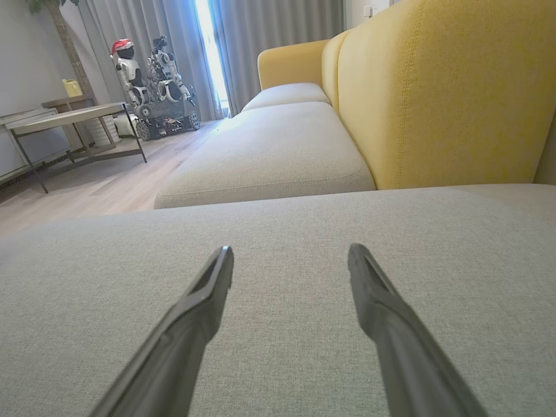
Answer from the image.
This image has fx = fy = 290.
distance from camera to the spot at (x=43, y=41) - 2.86m
farther object (the spot at (x=123, y=234) | the spot at (x=487, y=310)) - the spot at (x=123, y=234)
lens-to-spot at (x=223, y=108) distance - 3.86m
line length the spot at (x=43, y=41) to the spot at (x=90, y=198) - 2.18m
the spot at (x=200, y=138) farther than the spot at (x=454, y=204) by - 2.60m
Euclidean distance the spot at (x=454, y=204) to the spot at (x=123, y=234) - 0.50m
